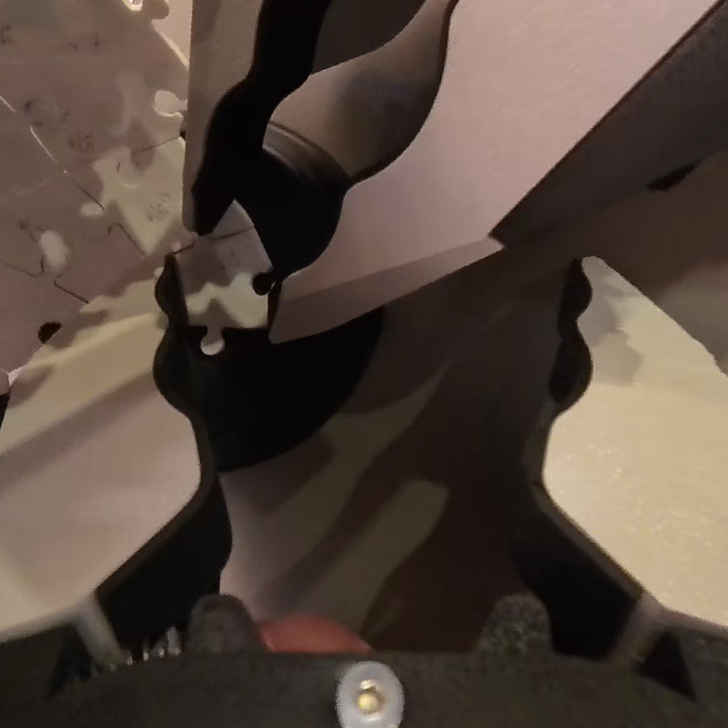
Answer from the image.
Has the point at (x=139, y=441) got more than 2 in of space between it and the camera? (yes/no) yes
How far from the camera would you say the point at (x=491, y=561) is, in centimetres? 14.1 cm
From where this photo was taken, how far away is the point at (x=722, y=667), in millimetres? 58 mm
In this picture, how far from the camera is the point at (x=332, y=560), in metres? 0.144 m
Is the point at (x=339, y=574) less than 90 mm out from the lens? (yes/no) no
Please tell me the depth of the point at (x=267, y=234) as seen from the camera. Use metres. 0.137 m
